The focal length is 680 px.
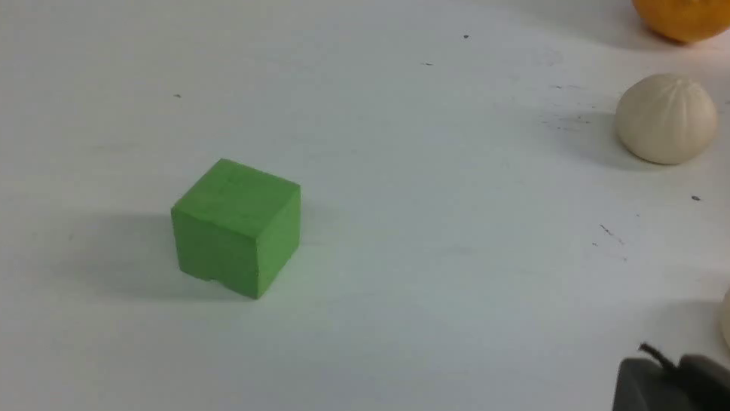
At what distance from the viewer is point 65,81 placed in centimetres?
34.7

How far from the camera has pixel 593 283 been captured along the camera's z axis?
0.28 meters

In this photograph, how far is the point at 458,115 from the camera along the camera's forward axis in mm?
363

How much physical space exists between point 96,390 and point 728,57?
0.43 meters

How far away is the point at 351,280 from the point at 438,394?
0.06m

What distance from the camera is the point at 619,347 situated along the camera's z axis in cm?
25.4

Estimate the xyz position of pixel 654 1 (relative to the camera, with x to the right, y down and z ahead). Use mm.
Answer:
(183, -129, 430)

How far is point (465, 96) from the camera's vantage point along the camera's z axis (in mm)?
379

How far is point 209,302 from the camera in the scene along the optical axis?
251 millimetres

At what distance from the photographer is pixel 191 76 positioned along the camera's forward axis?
1.191ft

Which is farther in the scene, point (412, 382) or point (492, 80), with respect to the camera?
point (492, 80)

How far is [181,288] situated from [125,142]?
0.307 feet

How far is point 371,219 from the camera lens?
0.965 ft

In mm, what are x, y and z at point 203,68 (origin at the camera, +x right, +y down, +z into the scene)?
(-85, -72, 369)

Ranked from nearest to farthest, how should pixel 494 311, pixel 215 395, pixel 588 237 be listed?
pixel 215 395
pixel 494 311
pixel 588 237

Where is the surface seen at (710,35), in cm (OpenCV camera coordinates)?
(22.3, -11.0, 43.6)

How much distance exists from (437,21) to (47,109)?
237 mm

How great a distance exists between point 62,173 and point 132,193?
0.103ft

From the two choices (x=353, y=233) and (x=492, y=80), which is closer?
(x=353, y=233)

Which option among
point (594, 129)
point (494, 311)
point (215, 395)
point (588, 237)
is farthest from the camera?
point (594, 129)

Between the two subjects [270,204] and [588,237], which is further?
[588,237]

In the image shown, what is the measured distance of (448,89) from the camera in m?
0.38

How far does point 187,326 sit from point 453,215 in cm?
12.5
